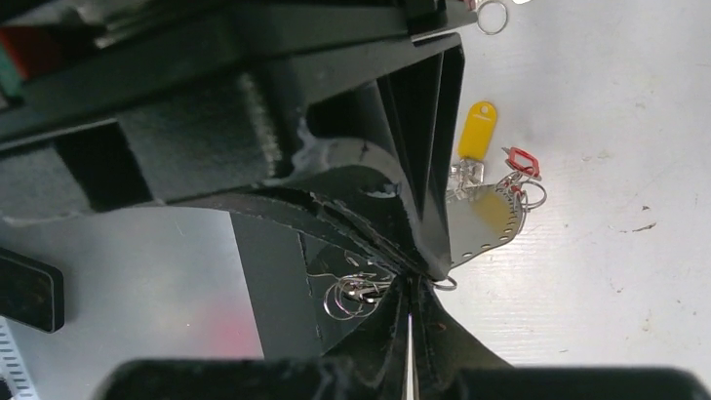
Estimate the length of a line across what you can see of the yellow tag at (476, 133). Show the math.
True size ≈ 4.6 cm
Edges: (469, 159), (486, 101)
Size in the image = √((486 − 469)² + (159 − 101)²) = 60 px
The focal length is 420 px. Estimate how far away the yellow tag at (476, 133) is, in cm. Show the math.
Depth = focal length × true size ÷ size in the image = 420 × 4.6 ÷ 60 = 32.2 cm
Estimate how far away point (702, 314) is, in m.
0.340
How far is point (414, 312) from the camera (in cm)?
10.5
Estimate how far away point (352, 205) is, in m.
0.091
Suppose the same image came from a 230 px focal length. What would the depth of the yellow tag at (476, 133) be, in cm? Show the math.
Depth = focal length × true size ÷ size in the image = 230 × 4.6 ÷ 60 = 17.6 cm
